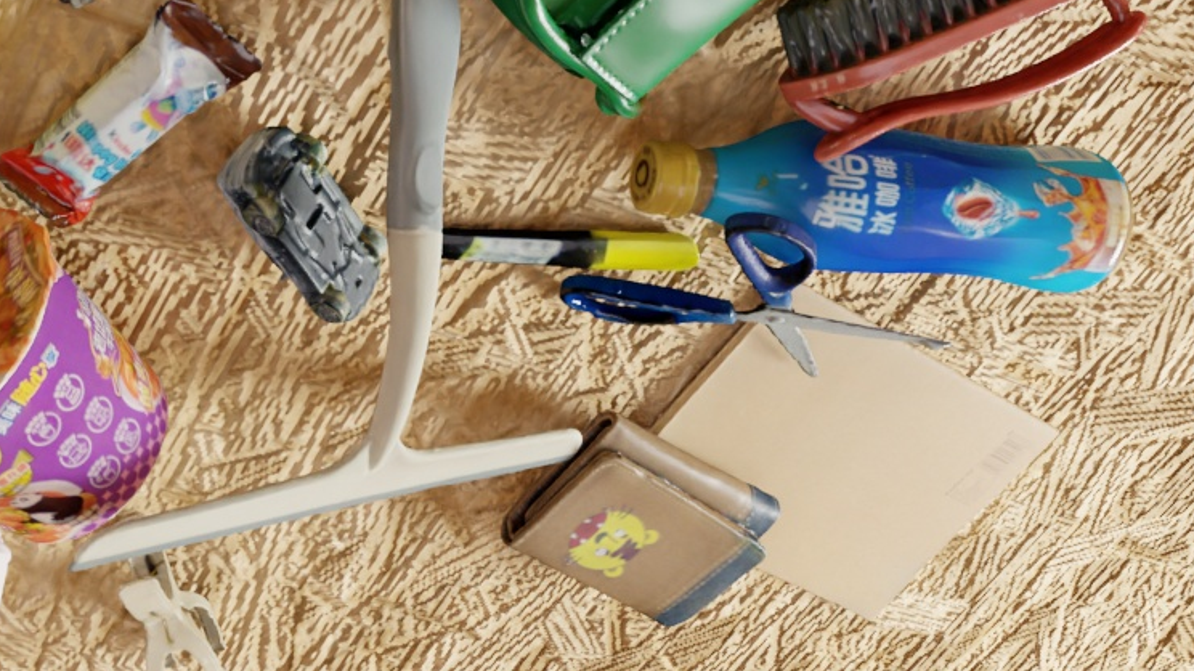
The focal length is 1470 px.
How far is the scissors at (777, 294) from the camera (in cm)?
63.1
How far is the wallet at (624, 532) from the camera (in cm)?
71.7
